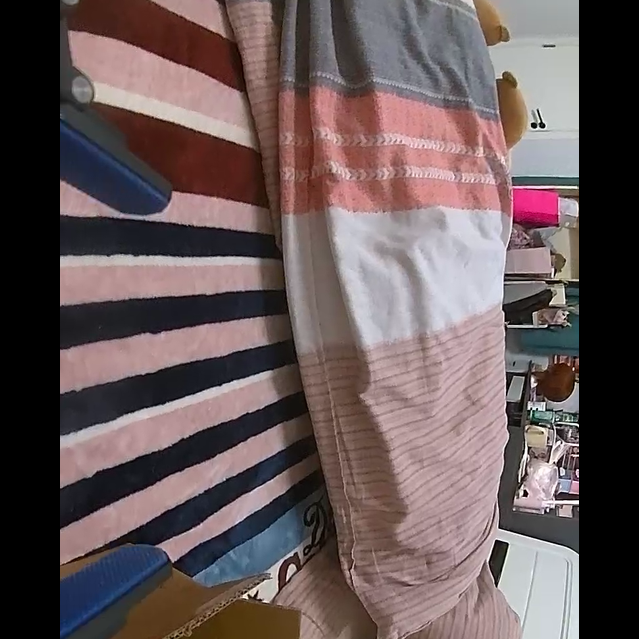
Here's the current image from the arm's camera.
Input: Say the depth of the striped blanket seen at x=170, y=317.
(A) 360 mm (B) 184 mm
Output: A
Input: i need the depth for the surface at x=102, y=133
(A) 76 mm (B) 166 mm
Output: A
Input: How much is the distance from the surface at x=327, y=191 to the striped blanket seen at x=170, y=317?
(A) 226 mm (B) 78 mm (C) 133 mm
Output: A
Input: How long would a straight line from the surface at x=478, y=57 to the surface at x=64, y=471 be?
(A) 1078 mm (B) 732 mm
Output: B
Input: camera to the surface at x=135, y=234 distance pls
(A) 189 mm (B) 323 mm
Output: B
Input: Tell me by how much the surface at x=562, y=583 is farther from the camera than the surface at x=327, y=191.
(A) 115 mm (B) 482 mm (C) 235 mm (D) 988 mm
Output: B
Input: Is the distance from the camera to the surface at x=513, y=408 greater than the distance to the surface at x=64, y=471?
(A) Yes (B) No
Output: A
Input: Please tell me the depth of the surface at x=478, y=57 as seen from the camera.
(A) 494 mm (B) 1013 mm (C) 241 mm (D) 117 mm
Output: A
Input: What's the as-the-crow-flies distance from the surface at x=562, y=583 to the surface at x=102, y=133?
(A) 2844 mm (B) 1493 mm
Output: B
